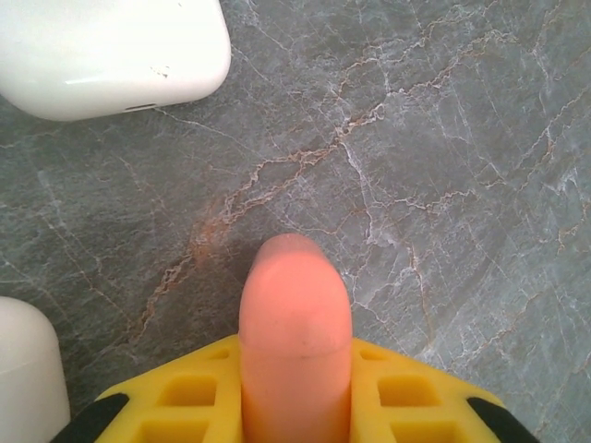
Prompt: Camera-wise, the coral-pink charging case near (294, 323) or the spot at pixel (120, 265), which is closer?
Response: coral-pink charging case near (294, 323)

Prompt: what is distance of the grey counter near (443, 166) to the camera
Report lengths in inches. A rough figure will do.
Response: 6

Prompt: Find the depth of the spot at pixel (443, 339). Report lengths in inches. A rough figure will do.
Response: 6

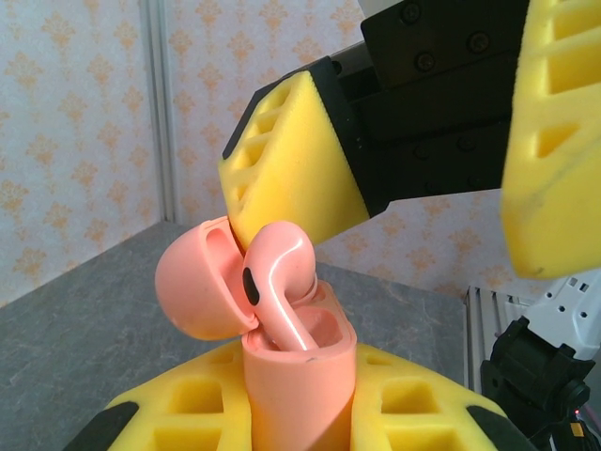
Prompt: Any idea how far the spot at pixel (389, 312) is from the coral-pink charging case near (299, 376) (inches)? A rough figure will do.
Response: 25

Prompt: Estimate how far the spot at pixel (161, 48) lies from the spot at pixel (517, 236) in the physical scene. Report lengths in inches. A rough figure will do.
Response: 35

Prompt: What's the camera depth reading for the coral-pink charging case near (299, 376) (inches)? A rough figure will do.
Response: 2

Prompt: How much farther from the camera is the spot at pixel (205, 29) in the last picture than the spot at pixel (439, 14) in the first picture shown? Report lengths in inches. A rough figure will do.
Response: 23

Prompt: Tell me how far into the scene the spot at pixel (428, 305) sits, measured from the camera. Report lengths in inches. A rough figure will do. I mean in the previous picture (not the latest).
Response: 6

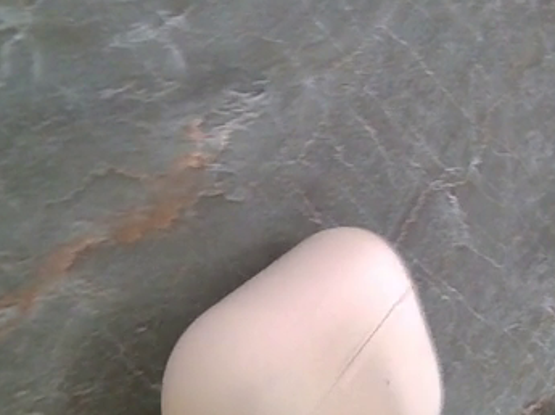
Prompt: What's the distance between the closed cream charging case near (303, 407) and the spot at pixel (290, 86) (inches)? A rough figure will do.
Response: 3

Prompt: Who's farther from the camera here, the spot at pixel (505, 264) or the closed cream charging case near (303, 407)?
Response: spot at pixel (505, 264)

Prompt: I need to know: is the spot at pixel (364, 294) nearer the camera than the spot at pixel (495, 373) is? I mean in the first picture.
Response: yes

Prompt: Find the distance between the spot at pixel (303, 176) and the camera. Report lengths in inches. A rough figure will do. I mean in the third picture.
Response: 5

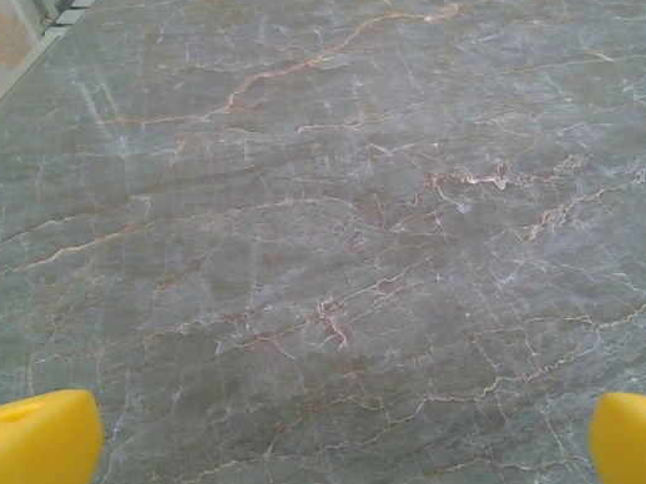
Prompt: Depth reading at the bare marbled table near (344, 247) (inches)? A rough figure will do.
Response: 9

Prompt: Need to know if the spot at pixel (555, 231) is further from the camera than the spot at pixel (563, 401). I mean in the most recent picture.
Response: yes

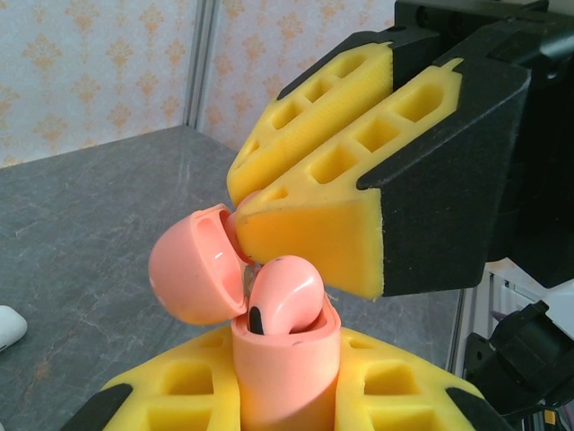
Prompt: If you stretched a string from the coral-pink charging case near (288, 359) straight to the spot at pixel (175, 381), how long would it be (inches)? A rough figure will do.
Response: 1

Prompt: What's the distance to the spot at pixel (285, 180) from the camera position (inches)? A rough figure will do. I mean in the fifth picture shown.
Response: 3

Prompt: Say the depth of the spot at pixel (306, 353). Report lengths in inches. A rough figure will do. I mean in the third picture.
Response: 3

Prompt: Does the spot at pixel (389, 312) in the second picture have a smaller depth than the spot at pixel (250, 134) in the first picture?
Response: no

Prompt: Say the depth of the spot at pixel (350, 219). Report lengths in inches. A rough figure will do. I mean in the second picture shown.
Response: 5

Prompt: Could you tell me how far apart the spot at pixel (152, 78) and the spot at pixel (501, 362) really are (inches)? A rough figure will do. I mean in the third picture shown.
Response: 4

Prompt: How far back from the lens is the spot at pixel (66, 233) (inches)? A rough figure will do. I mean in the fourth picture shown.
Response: 9

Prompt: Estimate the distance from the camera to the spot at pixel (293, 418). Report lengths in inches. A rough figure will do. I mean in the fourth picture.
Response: 7

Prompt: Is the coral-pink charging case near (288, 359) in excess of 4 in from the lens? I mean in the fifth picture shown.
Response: no

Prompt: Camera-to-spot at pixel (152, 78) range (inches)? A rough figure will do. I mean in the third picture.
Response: 4

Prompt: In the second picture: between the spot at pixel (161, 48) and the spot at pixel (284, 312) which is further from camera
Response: spot at pixel (161, 48)

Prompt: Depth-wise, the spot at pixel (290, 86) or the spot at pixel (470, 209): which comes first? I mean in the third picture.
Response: spot at pixel (290, 86)

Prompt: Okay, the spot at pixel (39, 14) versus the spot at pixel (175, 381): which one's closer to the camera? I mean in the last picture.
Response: spot at pixel (175, 381)

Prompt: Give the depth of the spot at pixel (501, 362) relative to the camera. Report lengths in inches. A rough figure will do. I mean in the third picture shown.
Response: 6

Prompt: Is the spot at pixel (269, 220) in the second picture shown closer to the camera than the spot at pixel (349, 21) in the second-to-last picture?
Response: yes

